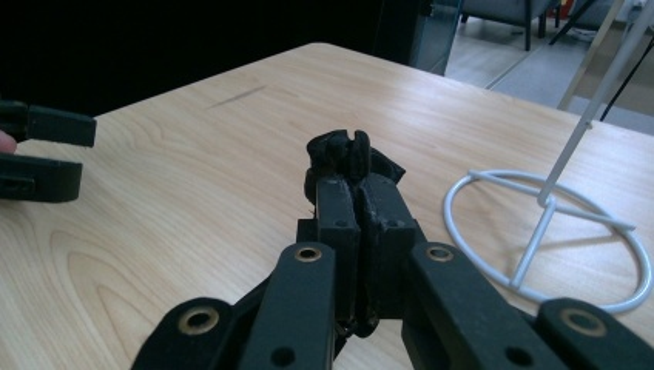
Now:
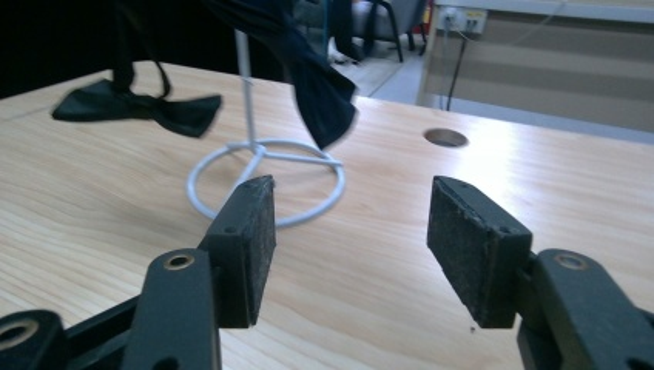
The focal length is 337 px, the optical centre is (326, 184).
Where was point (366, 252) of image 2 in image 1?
out of view
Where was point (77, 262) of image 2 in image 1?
hidden
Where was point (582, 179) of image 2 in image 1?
out of view
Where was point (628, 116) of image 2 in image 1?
out of view
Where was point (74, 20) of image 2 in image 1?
out of view
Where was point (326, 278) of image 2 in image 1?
out of view
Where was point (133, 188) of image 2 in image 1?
hidden
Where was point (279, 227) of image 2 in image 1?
hidden
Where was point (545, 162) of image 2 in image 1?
out of view
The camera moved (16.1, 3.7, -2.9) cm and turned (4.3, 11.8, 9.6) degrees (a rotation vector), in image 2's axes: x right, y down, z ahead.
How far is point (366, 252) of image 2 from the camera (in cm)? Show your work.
Match in image 1: out of view, so can't triangulate
Depth ≈ 23.1 cm
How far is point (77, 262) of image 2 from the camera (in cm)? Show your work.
Match in image 1: hidden, so can't triangulate
Depth ≈ 21.6 cm
